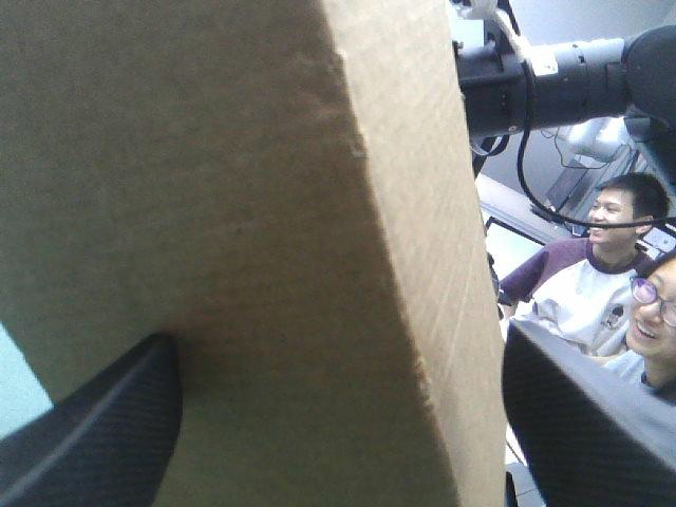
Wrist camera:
Which direction and how far sideways to align the fingertips with the brown box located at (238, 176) (inches)?
left 0.8 in

